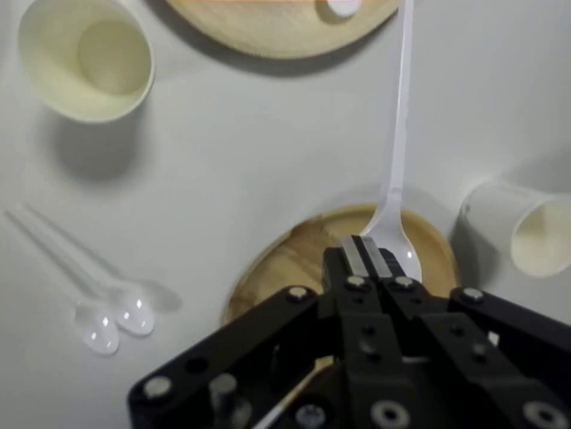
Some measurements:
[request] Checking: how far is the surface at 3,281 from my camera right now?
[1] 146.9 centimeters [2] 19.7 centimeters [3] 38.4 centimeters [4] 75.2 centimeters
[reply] [3] 38.4 centimeters
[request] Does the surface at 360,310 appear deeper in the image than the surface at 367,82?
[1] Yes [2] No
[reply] [2] No
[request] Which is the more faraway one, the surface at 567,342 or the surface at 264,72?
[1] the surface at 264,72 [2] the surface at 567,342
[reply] [1] the surface at 264,72
